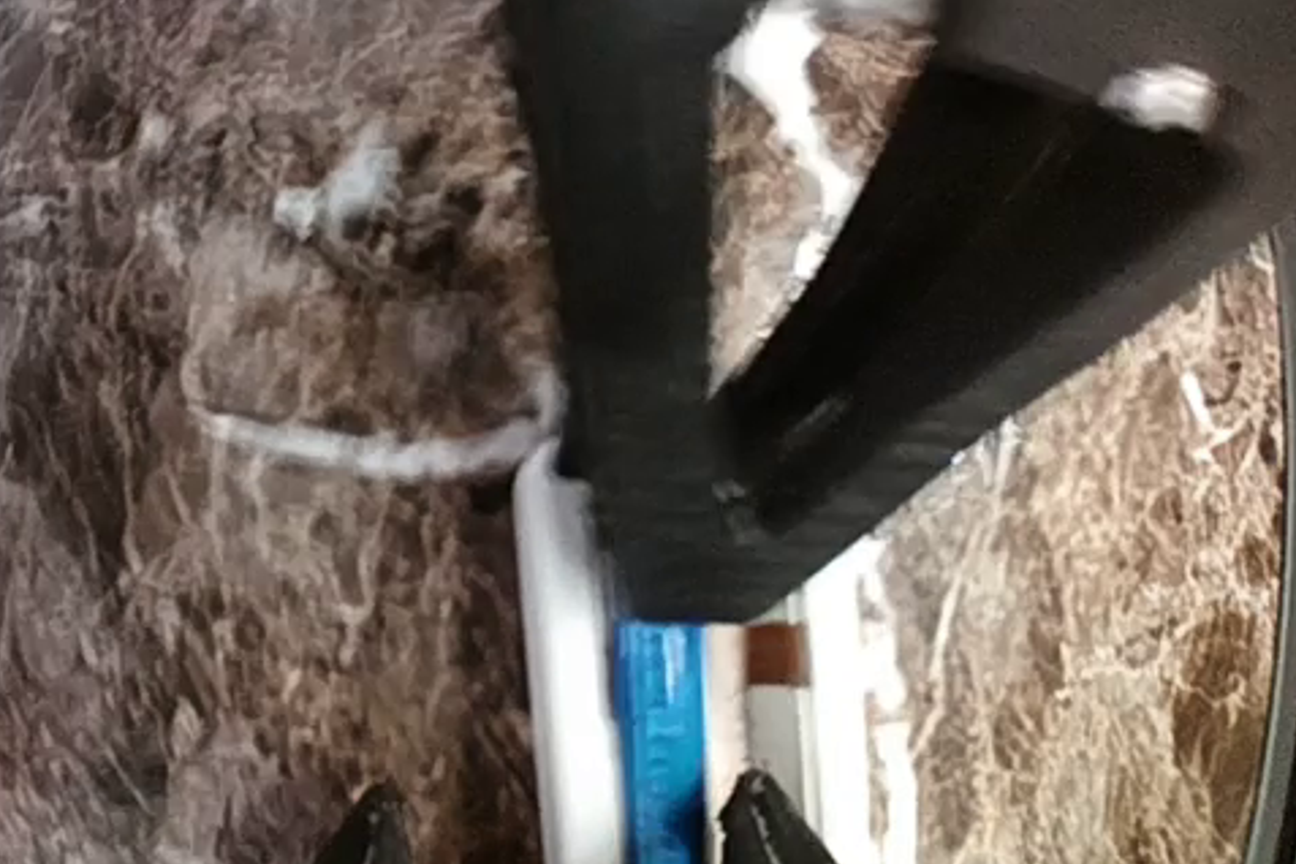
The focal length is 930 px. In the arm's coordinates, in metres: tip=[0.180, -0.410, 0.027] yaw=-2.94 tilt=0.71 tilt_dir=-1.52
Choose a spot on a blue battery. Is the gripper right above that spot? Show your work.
Blue battery: pixel (658, 656)
Where the gripper would land: (570, 821)
Gap right in the image ≈ 0.009 m
Gap up in the image ≈ 0.019 m
Image right, in the arm's axes = (cos(yaw), sin(yaw)) = (cos(-2.94), sin(-2.94)) = (-0.980, -0.200)
Image up, in the arm's axes = (-sin(yaw), cos(yaw)) = (0.200, -0.980)
Move = gap right · image right + gap up · image up = 0.009 · (-0.980, -0.200) + 0.019 · (0.200, -0.980) = (-0.005, -0.020) m
Target = tip + move = (0.180, -0.410) + (-0.005, -0.020) = (0.175, -0.430) m
Distance to move = √((-0.005)² + (-0.020)²) = 0.021 m
Lined up (within 0.02 m)? 0.021 ≥ 0.02, so no
